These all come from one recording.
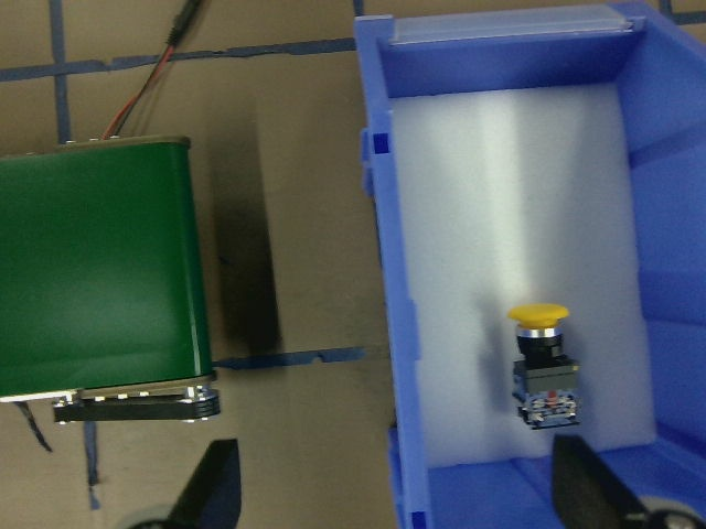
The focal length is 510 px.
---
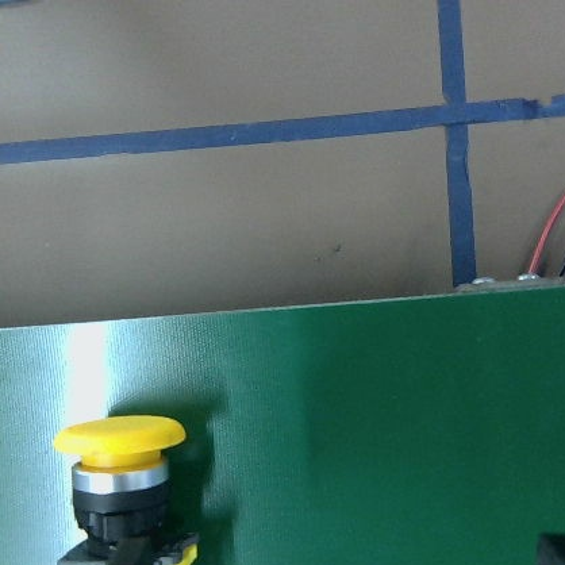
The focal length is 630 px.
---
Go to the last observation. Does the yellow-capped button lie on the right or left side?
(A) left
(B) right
(A)
